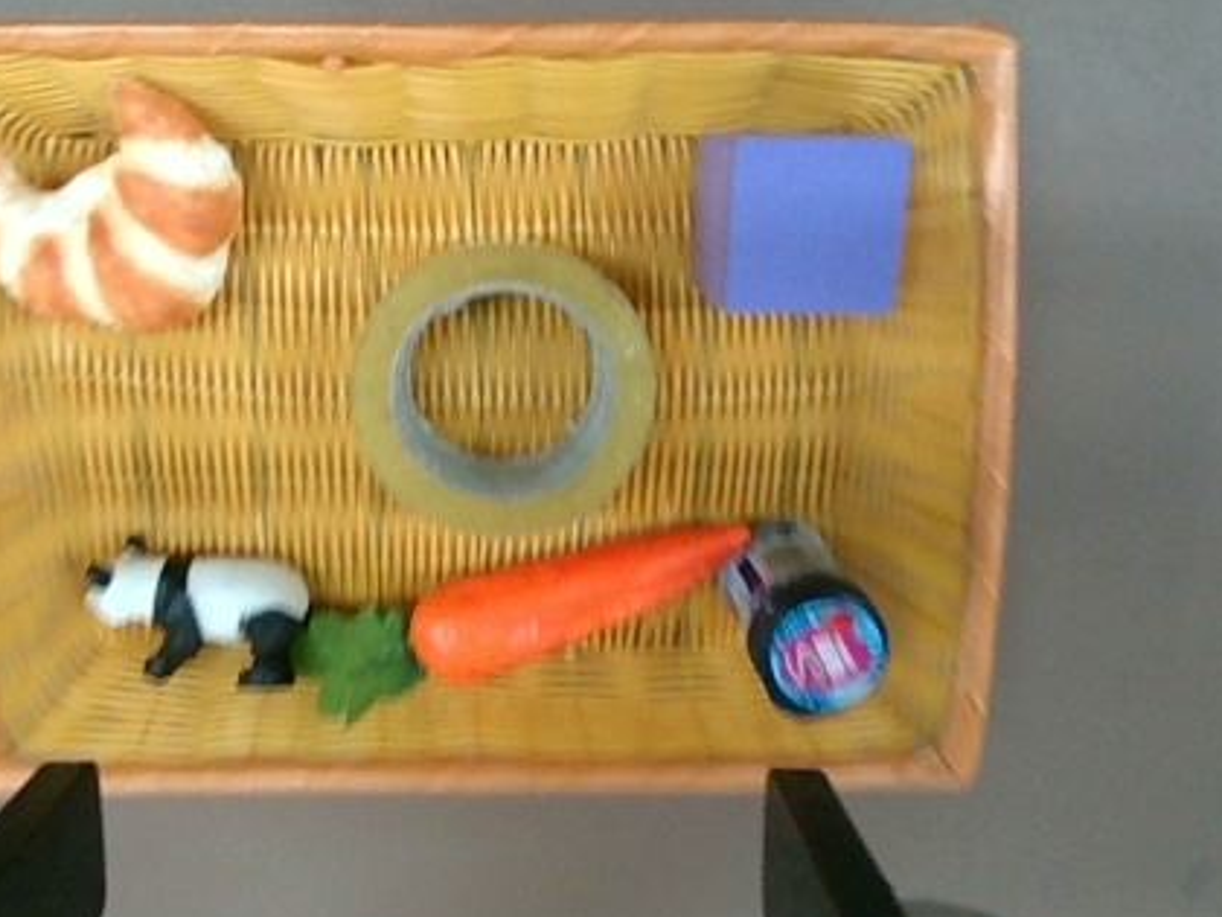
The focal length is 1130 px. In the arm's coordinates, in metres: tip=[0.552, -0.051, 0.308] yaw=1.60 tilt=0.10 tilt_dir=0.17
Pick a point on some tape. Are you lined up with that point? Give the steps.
Tape: at (432, 475)
Going straight down, the gripper lands at: (468, 421)
Gap right in the picture: about -0.013 m
Gap up in the picture: about -0.011 m
Picture right, in the arm's axes = (cos(yaw), sin(yaw)) = (cos(1.60), sin(1.60)) = (-0.029, 1.000)
Picture up, in the arm's axes = (-sin(yaw), cos(yaw)) = (-1.000, -0.029)
Move = gap right * picture right + gap up * picture up = -0.013 * (-0.029, 1.000) + (-0.011) * (-1.000, -0.029) = (0.011, -0.013) m
New position = tip + move = (0.552, -0.051) + (0.011, -0.013) = (0.563, -0.064) m
Distance to move = sqrt(0.011^2 + (-0.013)^2) = 0.017 m
Lined up (within 0.02 m)? 0.017 < 0.02, so yes
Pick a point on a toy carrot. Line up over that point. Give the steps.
Toy carrot: at (478, 627)
Going straight down, the gripper lands at: (468, 421)
Gap right in the picture: about 0.003 m
Gap up in the picture: about -0.078 m
Picture right, in the arm's axes = (cos(yaw), sin(yaw)) = (cos(1.60), sin(1.60)) = (-0.029, 1.000)
Picture up, in the arm's axes = (-sin(yaw), cos(yaw)) = (-1.000, -0.029)
Move = gap right * picture right + gap up * picture up = 0.003 * (-0.029, 1.000) + (-0.078) * (-1.000, -0.029) = (0.078, 0.005) m
New position = tip + move = (0.552, -0.051) + (0.078, 0.005) = (0.630, -0.046) m
Distance to move = sqrt(0.078^2 + 0.005^2) = 0.078 m
Lined up already (within 0.02 m)? 0.078 >= 0.02, so no
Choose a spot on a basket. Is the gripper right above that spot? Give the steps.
Basket: at (394, 147)
Going straight down, the gripper lands at: (468, 421)
Gap right in the picture: about -0.028 m
Gap up in the picture: about 0.112 m
Picture right, in the arm's axes = (cos(yaw), sin(yaw)) = (cos(1.60), sin(1.60)) = (-0.029, 1.000)
Picture up, in the arm's axes = (-sin(yaw), cos(yaw)) = (-1.000, -0.029)
Move = gap right * picture right + gap up * picture up = -0.028 * (-0.029, 1.000) + 0.112 * (-1.000, -0.029) = (-0.111, -0.031) m
New position = tip + move = (0.552, -0.051) + (-0.111, -0.031) = (0.441, -0.082) m
Distance to move = sqrt((-0.111)^2 + (-0.031)^2) = 0.115 m
Lined up (within 0.02 m)? 0.115 >= 0.02, so no
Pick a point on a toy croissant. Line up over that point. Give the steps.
Toy croissant: at (123, 248)
Going straight down, the gripper lands at: (468, 421)
Gap right in the picture: about -0.121 m
Gap up in the picture: about 0.076 m
Picture right, in the arm's axes = (cos(yaw), sin(yaw)) = (cos(1.60), sin(1.60)) = (-0.029, 1.000)
Picture up, in the arm's axes = (-sin(yaw), cos(yaw)) = (-1.000, -0.029)
Move = gap right * picture right + gap up * picture up = -0.121 * (-0.029, 1.000) + 0.076 * (-1.000, -0.029) = (-0.072, -0.123) m
New position = tip + move = (0.552, -0.051) + (-0.072, -0.123) = (0.480, -0.174) m
Distance to move = sqrt((-0.072)^2 + (-0.123)^2) = 0.143 m
Lined up already (within 0.02 m)? 0.143 >= 0.02, so no
